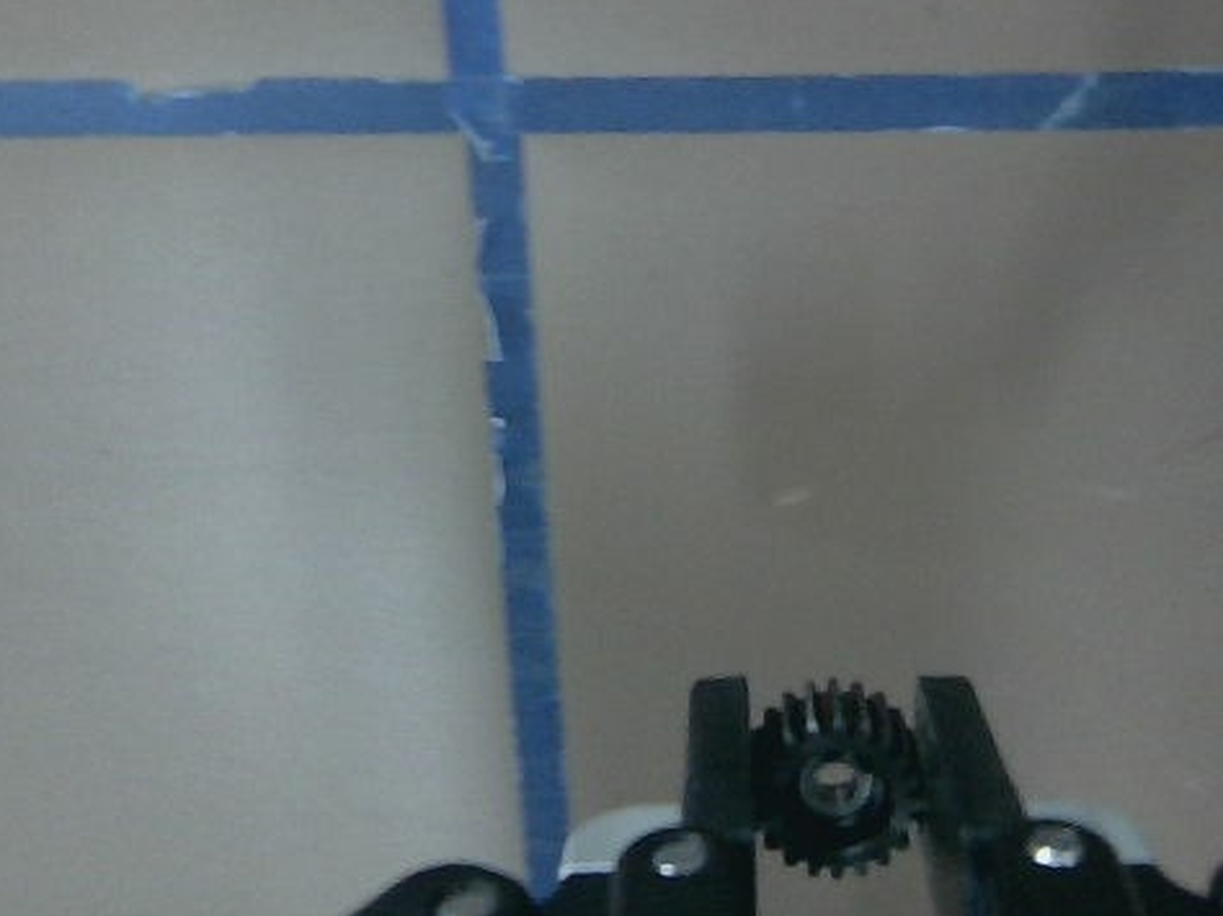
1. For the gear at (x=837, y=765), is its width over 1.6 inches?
No
